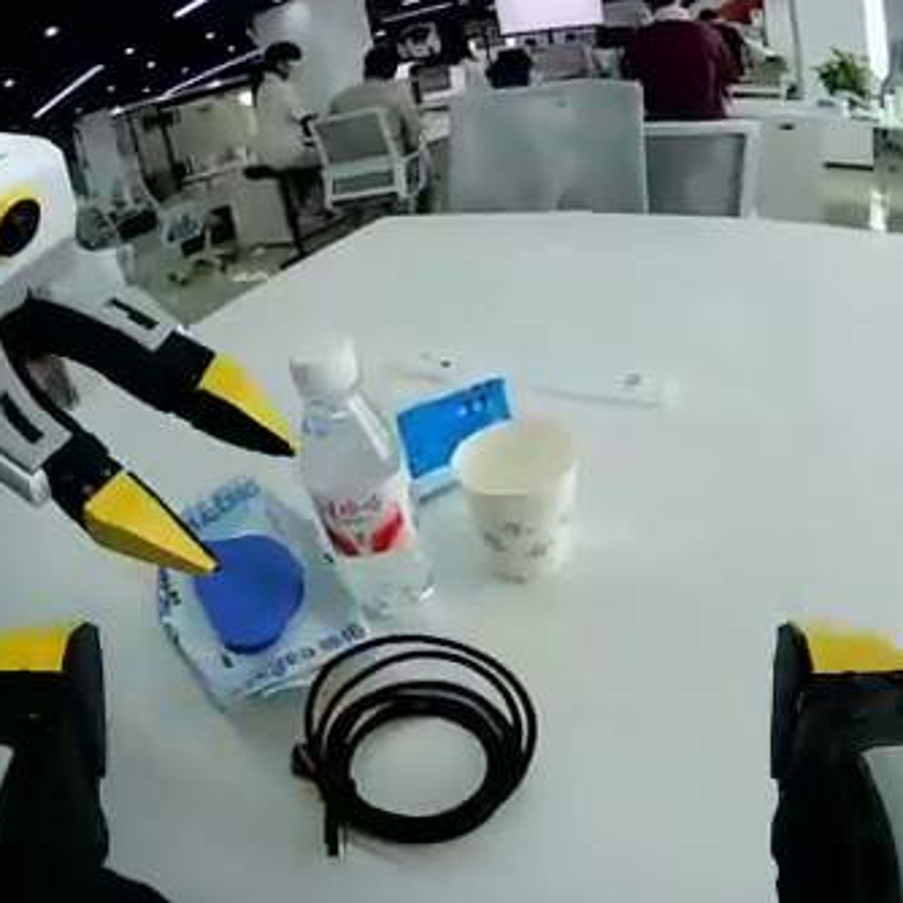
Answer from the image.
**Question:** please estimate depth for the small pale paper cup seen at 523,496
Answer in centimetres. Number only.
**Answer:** 30.8

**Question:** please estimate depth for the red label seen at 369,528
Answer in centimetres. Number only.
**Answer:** 30.5

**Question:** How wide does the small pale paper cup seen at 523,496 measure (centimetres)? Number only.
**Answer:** 6.8

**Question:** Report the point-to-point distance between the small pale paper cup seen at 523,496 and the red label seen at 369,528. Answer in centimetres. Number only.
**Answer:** 8.6

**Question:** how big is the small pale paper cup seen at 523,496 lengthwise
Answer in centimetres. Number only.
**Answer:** 9.8

